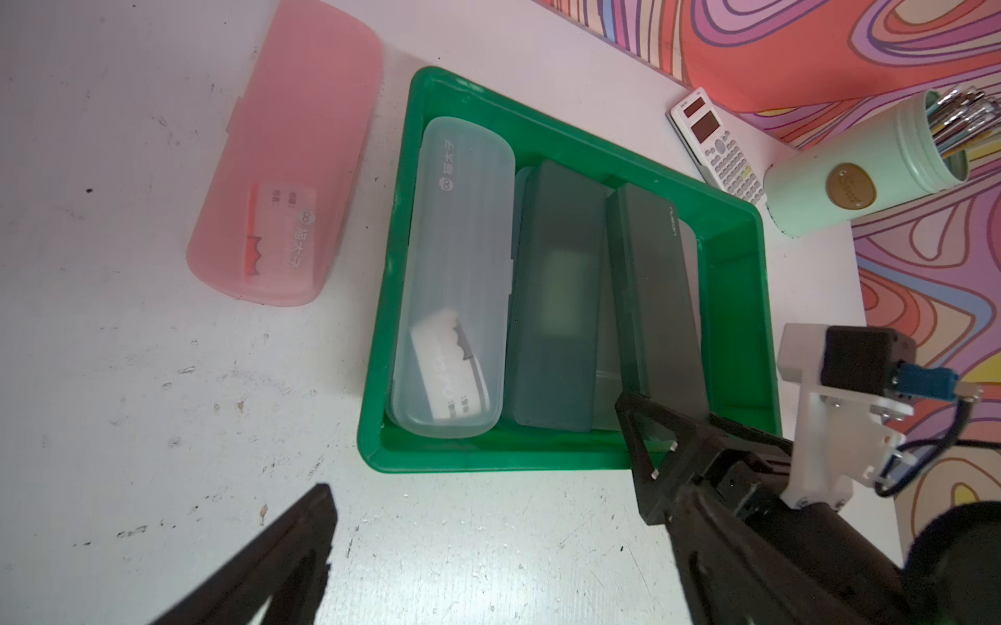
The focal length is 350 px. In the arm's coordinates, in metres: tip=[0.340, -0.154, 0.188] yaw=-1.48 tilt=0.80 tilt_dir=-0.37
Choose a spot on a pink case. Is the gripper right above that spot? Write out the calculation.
Pink case: at (262, 248)
Where the gripper would land: (417, 449)
Offset right in the picture ≈ -0.095 m
Offset up in the picture ≈ 0.112 m
Picture right, in the arm's axes = (cos(yaw), sin(yaw)) = (cos(-1.48), sin(-1.48)) = (0.091, -0.996)
Picture up, in the arm's axes = (-sin(yaw), cos(yaw)) = (0.996, 0.091)
Move = offset right × picture right + offset up × picture up = -0.095 × (0.091, -0.996) + 0.112 × (0.996, 0.091) = (0.103, 0.105) m
Goal = tip + move = (0.340, -0.154) + (0.103, 0.105) = (0.443, -0.049) m
Distance to move = √(0.103² + 0.105²) = 0.147 m
Lined up (within 0.02 m)? 0.147 ≥ 0.02, so no
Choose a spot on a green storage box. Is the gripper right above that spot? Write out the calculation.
Green storage box: at (724, 220)
Where the gripper would land: (417, 449)
Offset right in the picture ≈ 0.318 m
Offset up in the picture ≈ 0.198 m
Picture right, in the arm's axes = (cos(yaw), sin(yaw)) = (cos(-1.48), sin(-1.48)) = (0.091, -0.996)
Picture up, in the arm's axes = (-sin(yaw), cos(yaw)) = (0.996, 0.091)
Move = offset right × picture right + offset up × picture up = 0.318 × (0.091, -0.996) + 0.198 × (0.996, 0.091) = (0.226, -0.299) m
Goal = tip + move = (0.340, -0.154) + (0.226, -0.299) = (0.566, -0.453) m
Distance to move = √(0.226² + (-0.299)²) = 0.375 m
Lined up (within 0.02 m)? 0.375 ≥ 0.02, so no
